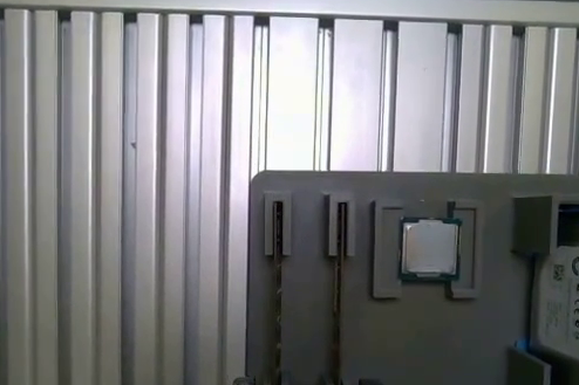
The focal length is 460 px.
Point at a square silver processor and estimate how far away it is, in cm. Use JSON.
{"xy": [429, 239], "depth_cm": 26.8}
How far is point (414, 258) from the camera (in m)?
0.27
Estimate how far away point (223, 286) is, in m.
0.29
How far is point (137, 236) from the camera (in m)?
0.28
